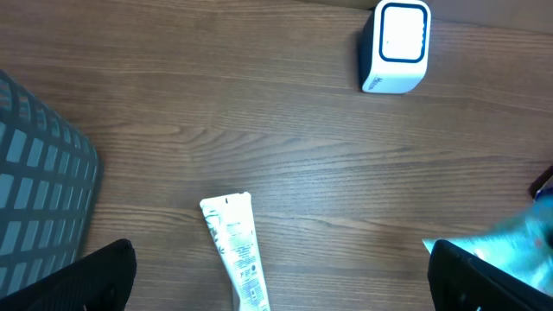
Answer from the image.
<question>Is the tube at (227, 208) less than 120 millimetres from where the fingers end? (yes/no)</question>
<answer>no</answer>
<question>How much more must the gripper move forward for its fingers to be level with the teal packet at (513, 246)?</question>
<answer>Measured along the approach axis, the fingertips are short of the teal packet at (513, 246) by 4.6 inches.</answer>
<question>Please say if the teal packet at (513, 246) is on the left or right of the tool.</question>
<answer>With respect to the fingers, the teal packet at (513, 246) is located on the right.</answer>
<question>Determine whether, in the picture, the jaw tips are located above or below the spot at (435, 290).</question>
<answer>In the picture, the jaw tips are above the spot at (435, 290).</answer>
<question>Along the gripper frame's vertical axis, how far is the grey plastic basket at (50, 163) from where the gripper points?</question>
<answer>The up/down offset of the grey plastic basket at (50, 163) from the tool axis, in the gripper's own frame, is 2.0 inches down.</answer>
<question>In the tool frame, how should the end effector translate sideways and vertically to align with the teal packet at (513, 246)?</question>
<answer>In the end effector's frame, pointing the fingers straight at the teal packet at (513, 246) calls for a shift of 8.2 inches right and 4.3 inches down.</answer>
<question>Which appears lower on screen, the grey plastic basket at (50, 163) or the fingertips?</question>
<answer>In the picture, the fingertips appear lower than the grey plastic basket at (50, 163).</answer>
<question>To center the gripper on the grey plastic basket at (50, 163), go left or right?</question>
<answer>Relative to my fingers, the grey plastic basket at (50, 163) is on my left.</answer>
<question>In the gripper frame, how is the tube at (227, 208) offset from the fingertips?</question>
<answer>Measured from the fingertips in the gripper's frame, the tube at (227, 208) lies 2.7 inches left, 6.4 inches down and 9.6 inches forward.</answer>
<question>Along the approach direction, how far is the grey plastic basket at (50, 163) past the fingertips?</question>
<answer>Depth-wise, along the approach, the grey plastic basket at (50, 163) lies in front of the fingers by 6.5 inches.</answer>
